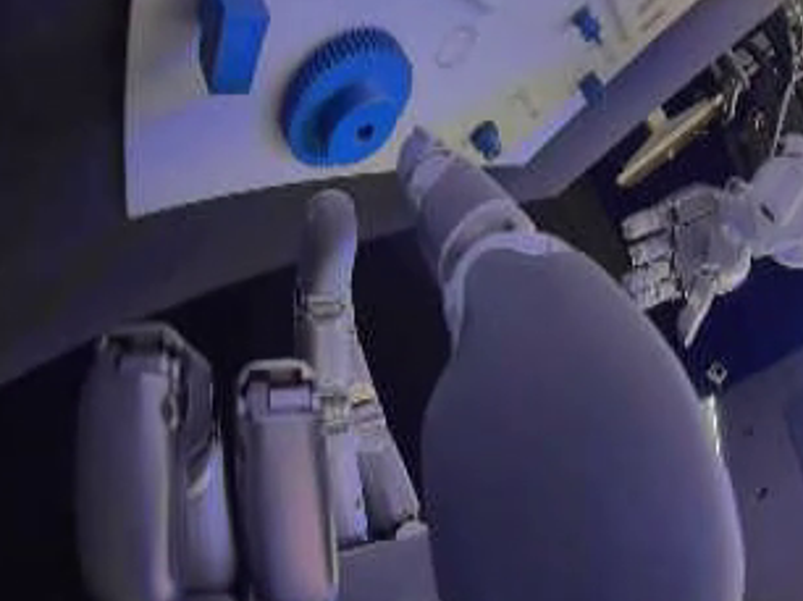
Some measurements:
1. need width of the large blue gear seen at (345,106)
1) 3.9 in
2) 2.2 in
2
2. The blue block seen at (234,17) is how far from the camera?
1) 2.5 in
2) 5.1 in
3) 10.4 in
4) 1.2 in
1
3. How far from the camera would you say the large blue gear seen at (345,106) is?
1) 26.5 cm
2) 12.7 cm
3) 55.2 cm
2
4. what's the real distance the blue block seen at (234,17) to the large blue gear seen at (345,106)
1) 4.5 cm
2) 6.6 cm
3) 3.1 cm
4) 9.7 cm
2
